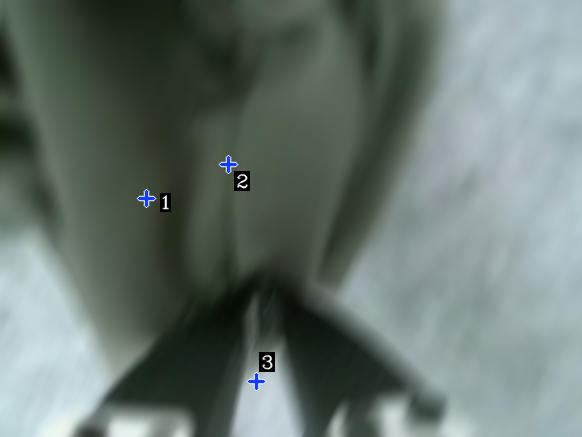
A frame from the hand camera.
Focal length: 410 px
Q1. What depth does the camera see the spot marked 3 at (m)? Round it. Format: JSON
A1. {"value_m": 0.16}

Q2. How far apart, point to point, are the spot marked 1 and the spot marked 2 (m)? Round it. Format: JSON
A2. {"value_m": 0.03}

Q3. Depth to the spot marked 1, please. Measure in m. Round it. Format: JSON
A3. {"value_m": 0.12}

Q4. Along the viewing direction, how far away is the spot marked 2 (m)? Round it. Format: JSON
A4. {"value_m": 0.12}

